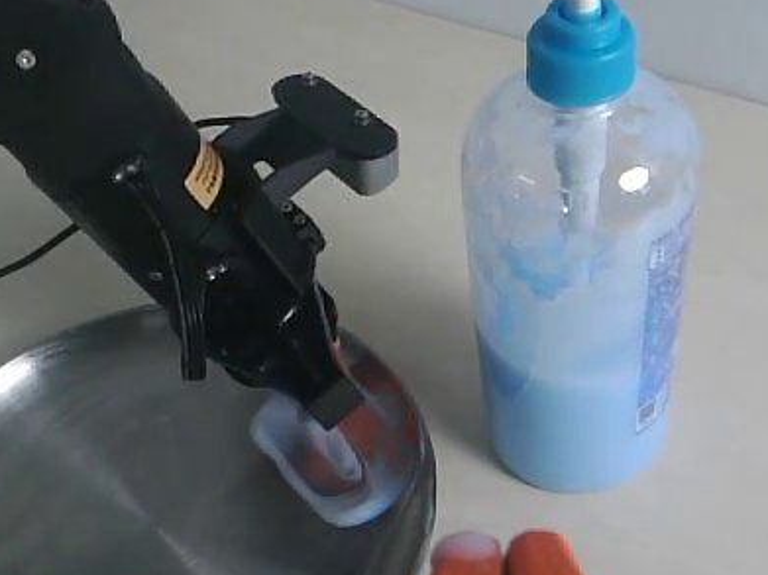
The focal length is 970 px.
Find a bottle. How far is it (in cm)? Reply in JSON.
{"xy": [578, 279], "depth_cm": 35.0}
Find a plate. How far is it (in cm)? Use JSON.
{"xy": [61, 572], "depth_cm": 43.9}
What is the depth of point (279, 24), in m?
0.748
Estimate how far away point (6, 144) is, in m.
0.312
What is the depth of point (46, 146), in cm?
31.0
